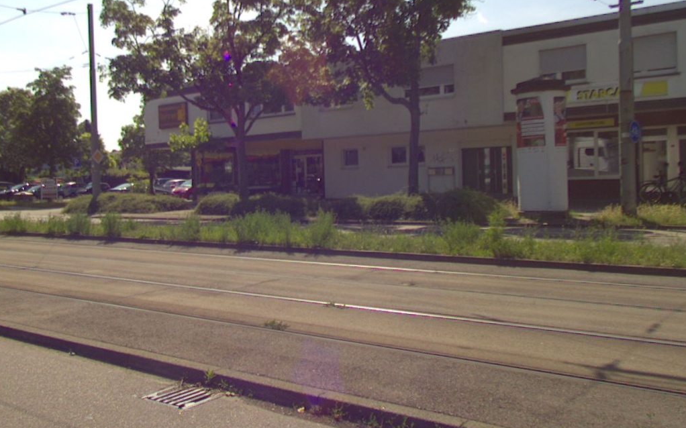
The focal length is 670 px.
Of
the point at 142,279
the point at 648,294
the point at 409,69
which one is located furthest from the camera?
the point at 409,69

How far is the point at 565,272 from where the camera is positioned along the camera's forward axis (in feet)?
33.6

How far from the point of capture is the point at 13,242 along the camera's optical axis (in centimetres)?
1721

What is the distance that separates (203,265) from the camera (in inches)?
461

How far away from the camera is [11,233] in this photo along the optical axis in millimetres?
18458

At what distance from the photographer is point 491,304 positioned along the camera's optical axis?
7.80 meters

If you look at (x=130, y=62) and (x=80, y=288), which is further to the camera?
(x=130, y=62)

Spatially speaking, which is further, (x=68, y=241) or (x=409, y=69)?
(x=409, y=69)

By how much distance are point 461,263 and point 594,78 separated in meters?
18.2

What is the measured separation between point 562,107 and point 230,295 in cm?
1528

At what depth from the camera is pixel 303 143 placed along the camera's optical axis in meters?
36.5

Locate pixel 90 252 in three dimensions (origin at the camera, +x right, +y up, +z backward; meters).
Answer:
(-5.61, -0.85, -14.29)

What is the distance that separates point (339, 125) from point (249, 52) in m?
6.42

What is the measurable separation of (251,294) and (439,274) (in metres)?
3.03

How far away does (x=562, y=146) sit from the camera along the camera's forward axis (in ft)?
69.4

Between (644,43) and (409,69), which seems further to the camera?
(644,43)

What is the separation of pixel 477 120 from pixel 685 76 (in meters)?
7.31

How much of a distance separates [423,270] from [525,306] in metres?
3.26

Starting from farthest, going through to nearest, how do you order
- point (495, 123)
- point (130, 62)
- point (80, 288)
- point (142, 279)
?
point (495, 123), point (130, 62), point (142, 279), point (80, 288)

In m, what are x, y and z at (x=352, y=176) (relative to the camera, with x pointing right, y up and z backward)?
(0.41, 1.92, -34.79)

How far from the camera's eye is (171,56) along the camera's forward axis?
25.5 m

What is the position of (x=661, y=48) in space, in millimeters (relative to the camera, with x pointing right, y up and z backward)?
(11123, 5762, -25796)

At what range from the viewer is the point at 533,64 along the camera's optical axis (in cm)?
2799
